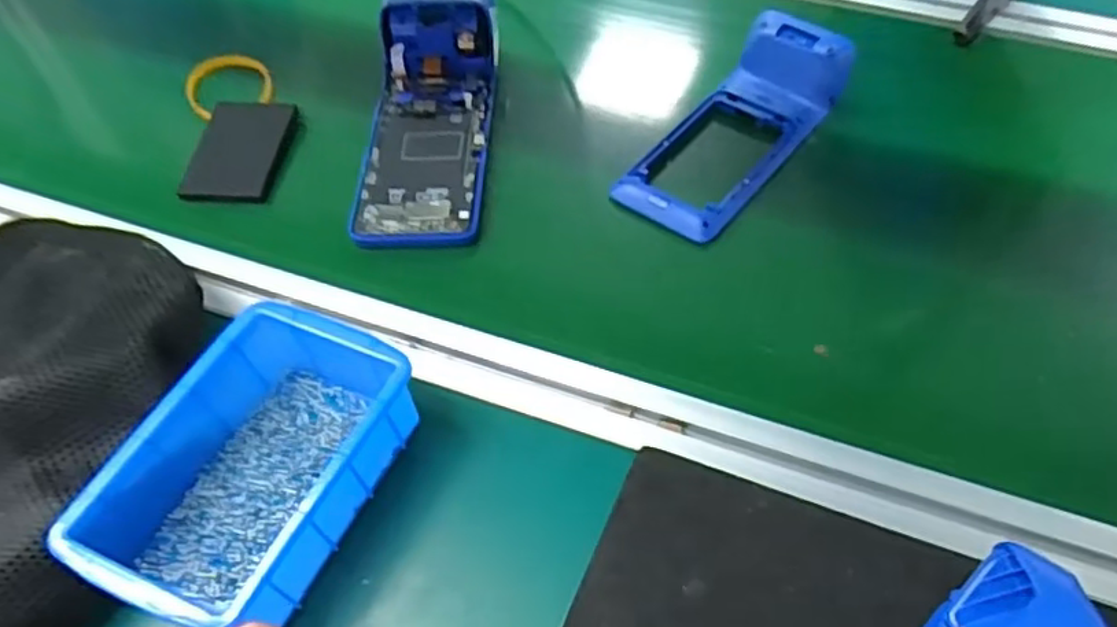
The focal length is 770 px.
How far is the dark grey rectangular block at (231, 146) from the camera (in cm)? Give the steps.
Endpoints: (180, 196), (296, 106)
True size ≈ 10.2 cm
Size in pixels = sqrt((296 - 180)^2 + (196 - 106)^2) = 147 px
Distance = focal length * true size / size in pixels = 770 * 10.2 / 147 = 53.4 cm
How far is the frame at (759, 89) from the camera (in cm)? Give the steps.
Endpoints: (825, 28), (656, 223)
True size ≈ 17.4 cm
Size in pixels = sqrt((825 - 656)^2 + (223 - 28)^2) = 258 px
Distance = focal length * true size / size in pixels = 770 * 17.4 / 258 = 51.9 cm
